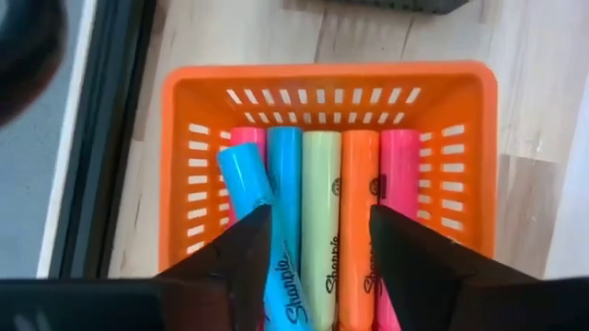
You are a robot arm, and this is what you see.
For the tool tip to get to the orange basket at <428, 97>, move it 3.9 cm to the right, 4.3 cm up and 1.6 cm forward.
For the fingers to line up with the blue marker at <240, 161>, the hand should shift 3.3 cm to the left.
The gap between the jaw tips and the orange marker at <361, 139> is about 4.5 cm.
The estimated depth of the blue marker at <240, 161> from the camera is 12.2 cm.
As shown by the wrist cam, the gripper reaches the blue marker at <240, 161> in aim by moving up.
